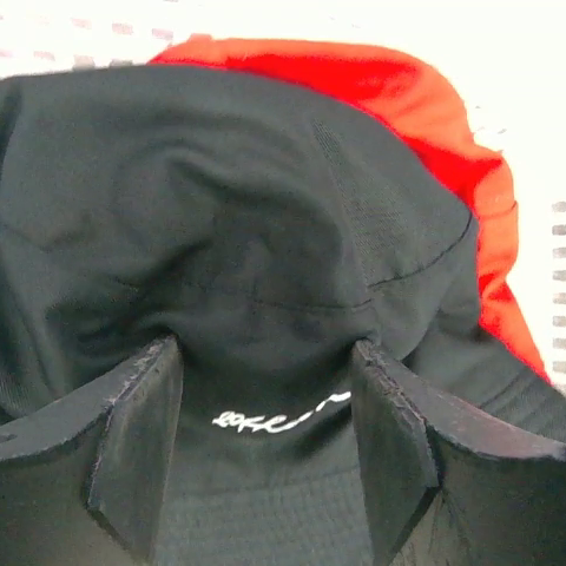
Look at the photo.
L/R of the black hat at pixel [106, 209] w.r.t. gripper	Left
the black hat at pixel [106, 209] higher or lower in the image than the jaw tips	Higher
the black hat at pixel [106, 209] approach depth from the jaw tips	0.6 in
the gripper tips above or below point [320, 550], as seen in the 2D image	Above
